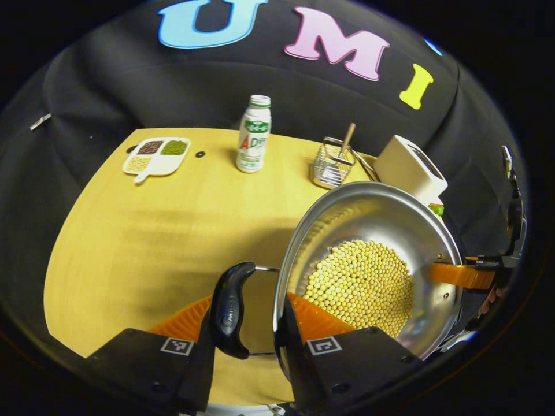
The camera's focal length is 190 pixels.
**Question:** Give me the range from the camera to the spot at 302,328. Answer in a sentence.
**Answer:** That's 81mm.

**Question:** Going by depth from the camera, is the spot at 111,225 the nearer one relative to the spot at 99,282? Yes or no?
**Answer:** no

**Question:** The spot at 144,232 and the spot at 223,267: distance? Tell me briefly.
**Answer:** About 164mm, straight-line.

